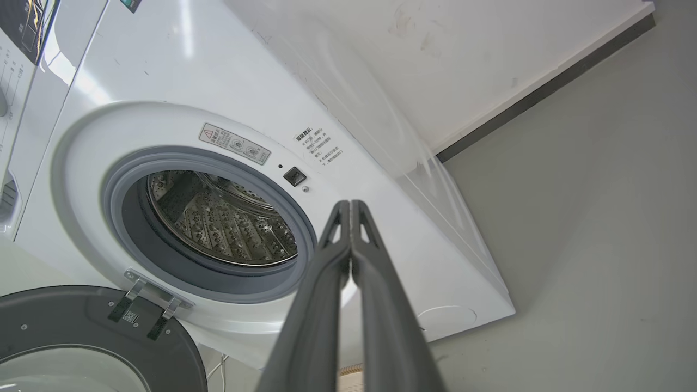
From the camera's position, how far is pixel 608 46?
0.71m

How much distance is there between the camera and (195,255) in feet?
1.87

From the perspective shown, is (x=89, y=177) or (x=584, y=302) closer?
(x=89, y=177)

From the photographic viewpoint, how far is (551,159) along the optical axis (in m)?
0.67

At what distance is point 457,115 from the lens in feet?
2.88

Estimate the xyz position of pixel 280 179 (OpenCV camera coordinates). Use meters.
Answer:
(-0.087, -0.018, 0.354)

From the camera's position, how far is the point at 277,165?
34.1 centimetres

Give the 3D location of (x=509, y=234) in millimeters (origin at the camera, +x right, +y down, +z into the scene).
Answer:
(385, 96, 627)

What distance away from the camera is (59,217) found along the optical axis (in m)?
0.41

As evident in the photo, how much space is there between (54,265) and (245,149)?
480mm

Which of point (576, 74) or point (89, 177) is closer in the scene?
point (89, 177)

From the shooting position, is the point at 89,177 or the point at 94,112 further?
the point at 89,177

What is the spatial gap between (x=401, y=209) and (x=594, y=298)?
38.9 centimetres

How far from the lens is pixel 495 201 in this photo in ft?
2.36

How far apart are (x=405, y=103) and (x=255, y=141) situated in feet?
2.19

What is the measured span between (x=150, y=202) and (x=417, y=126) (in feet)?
2.55

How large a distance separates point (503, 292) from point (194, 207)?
0.77 m

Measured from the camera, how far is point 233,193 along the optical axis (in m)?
0.85

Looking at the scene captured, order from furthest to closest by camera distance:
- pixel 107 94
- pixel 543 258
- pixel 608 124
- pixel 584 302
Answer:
pixel 608 124 > pixel 543 258 > pixel 584 302 > pixel 107 94

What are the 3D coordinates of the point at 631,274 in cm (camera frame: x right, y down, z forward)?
(46.7, 13.2, 41.6)

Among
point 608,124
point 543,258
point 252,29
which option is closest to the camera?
point 252,29

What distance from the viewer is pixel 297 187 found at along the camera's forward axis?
360mm

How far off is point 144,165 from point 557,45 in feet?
3.32
